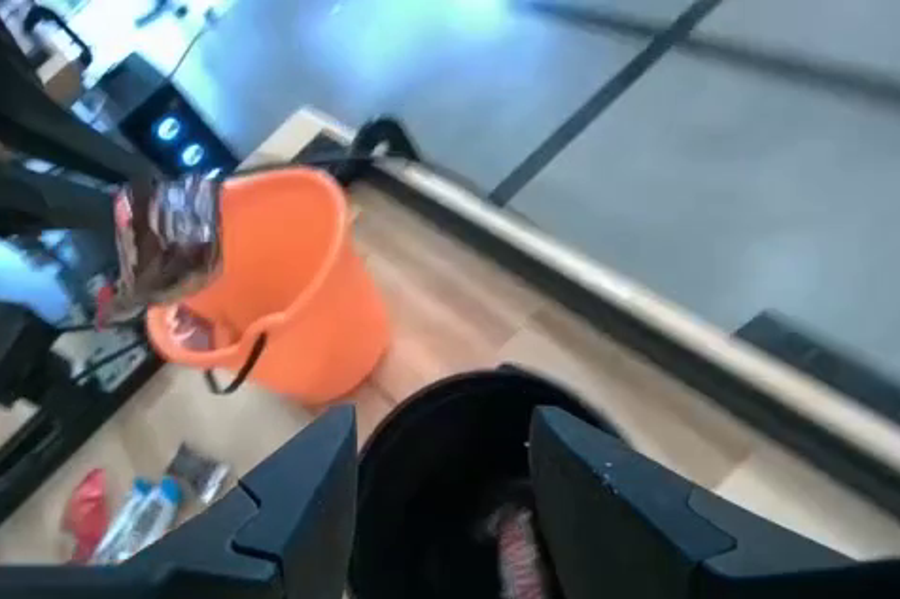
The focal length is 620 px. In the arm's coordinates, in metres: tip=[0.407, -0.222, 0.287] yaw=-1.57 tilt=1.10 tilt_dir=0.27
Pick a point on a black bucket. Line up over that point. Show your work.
Black bucket: at (445, 452)
Spot straight below the gripper: below the picture
Gap right in the picture ≈ -0.090 m
Gap up in the picture ≈ 0.114 m
Picture right, in the arm's axes = (cos(yaw), sin(yaw)) = (cos(-1.57), sin(-1.57)) = (0.001, -1.000)
Picture up, in the arm's axes = (-sin(yaw), cos(yaw)) = (1.000, 0.001)
Move = gap right × picture right + gap up × picture up = -0.090 × (0.001, -1.000) + 0.114 × (1.000, 0.001) = (0.114, 0.090) m
Goal = tip + move = (0.407, -0.222) + (0.114, 0.090) = (0.521, -0.132) m
Distance to move = √(0.114² + 0.090²) = 0.145 m
Already lined up (within 0.02 m)? 0.145 ≥ 0.02, so no
